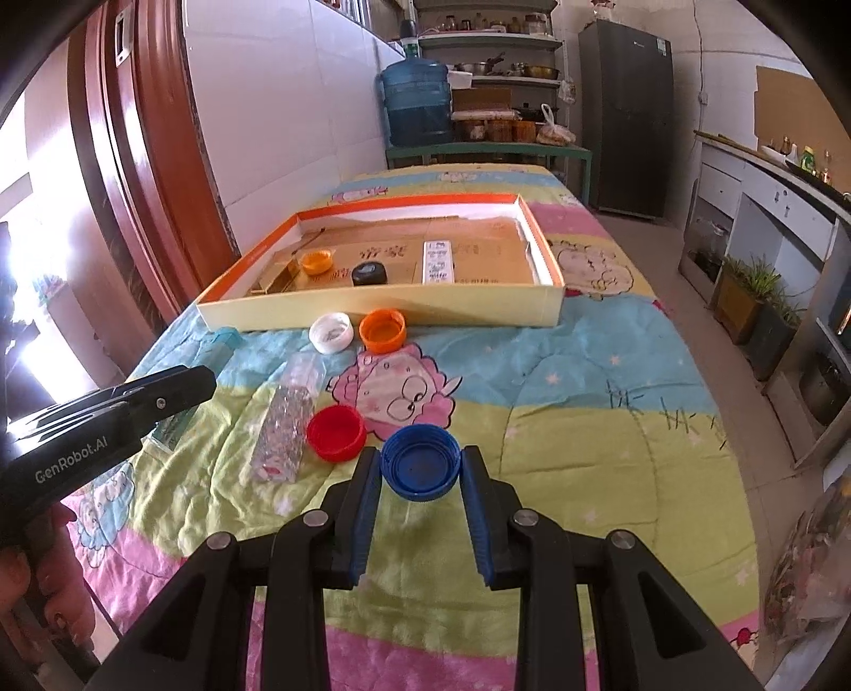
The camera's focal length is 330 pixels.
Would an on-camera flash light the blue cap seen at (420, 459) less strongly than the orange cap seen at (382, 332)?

No.

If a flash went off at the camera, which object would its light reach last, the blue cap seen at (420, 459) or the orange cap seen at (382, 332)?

The orange cap.

